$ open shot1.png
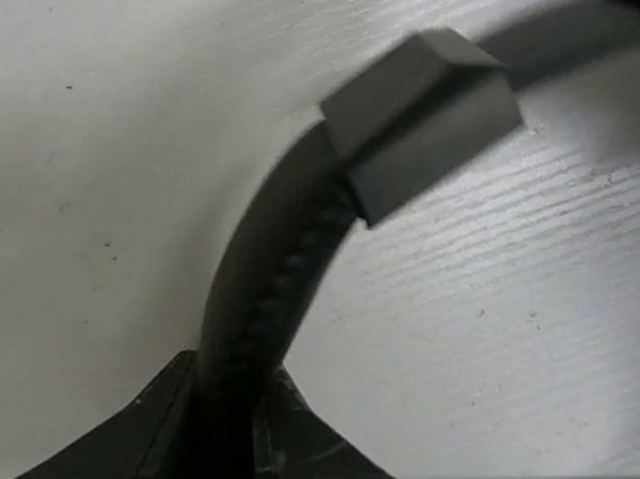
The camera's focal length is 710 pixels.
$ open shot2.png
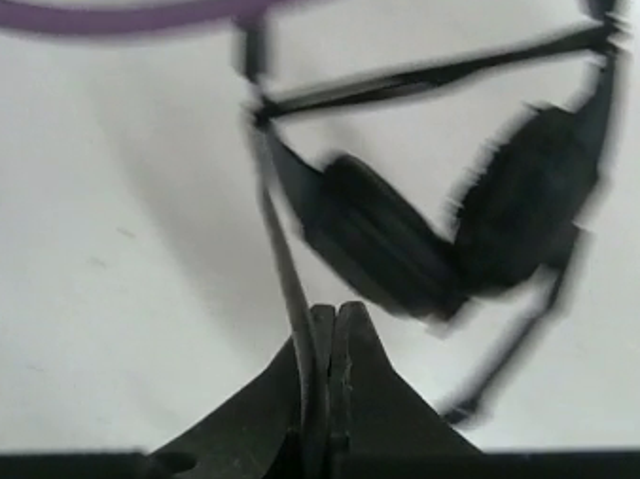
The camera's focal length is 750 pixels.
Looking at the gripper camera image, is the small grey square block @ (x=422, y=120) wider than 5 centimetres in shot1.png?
No.
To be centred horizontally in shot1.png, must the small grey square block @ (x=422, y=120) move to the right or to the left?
Left.
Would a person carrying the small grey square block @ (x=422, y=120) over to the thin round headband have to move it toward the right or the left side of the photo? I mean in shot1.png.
Left.
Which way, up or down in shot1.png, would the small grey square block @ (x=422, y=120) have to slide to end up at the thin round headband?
Down.
